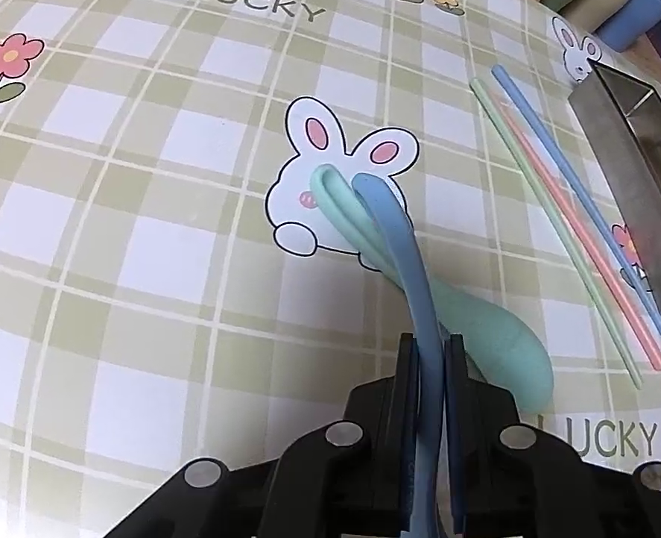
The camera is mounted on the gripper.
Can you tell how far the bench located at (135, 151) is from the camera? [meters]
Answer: 0.192 meters
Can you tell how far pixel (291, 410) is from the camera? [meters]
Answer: 0.165 meters
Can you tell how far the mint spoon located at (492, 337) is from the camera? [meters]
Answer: 0.184 meters
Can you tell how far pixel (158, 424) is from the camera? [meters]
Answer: 0.149 meters
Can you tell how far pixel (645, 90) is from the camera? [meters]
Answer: 0.313 meters
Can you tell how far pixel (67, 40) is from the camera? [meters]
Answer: 0.205 meters
